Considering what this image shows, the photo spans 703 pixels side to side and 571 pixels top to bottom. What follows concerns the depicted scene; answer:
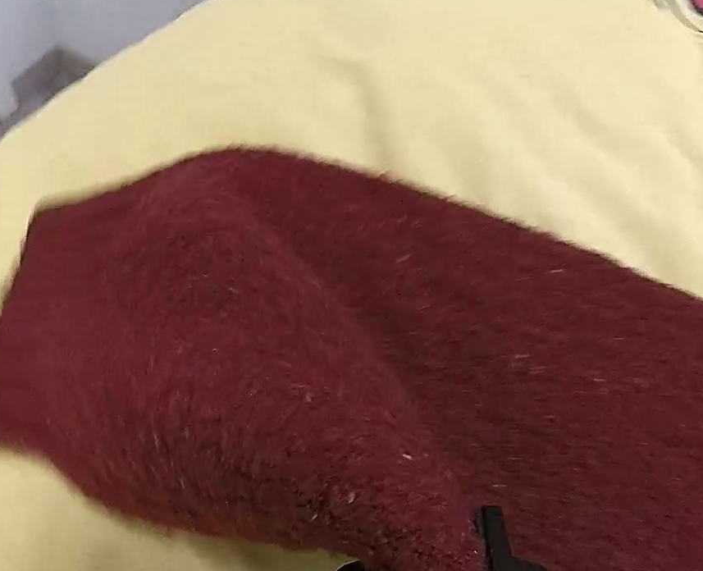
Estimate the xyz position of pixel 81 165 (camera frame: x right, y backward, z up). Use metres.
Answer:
(-0.156, -0.257, 0.075)

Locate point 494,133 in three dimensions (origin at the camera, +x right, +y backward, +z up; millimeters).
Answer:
(71, -249, 82)

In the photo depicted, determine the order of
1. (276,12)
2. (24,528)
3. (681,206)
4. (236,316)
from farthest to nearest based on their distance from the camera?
(276,12)
(681,206)
(24,528)
(236,316)

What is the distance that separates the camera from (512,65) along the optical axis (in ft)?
0.923

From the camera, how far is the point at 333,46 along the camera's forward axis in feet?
0.963

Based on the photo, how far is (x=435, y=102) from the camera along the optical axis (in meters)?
0.260

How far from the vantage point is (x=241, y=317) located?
0.456ft

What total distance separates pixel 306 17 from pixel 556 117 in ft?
0.595

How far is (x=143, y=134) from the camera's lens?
263 millimetres

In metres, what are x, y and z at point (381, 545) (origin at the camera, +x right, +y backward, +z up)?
(0.004, -0.083, -0.047)

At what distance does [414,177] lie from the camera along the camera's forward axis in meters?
0.233

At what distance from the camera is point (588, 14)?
0.326m

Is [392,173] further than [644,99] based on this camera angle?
No

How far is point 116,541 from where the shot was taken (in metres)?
0.158

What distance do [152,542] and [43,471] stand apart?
6.3cm

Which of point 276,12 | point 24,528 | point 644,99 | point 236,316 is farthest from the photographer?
point 276,12

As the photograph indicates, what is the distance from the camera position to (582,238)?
0.215 meters

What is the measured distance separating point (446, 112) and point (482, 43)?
81 mm

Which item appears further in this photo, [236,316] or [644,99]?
[644,99]

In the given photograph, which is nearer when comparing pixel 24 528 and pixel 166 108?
pixel 24 528

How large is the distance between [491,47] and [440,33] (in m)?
0.034

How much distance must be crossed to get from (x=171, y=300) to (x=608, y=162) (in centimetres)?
22.3

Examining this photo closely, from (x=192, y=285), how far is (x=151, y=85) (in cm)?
20.8
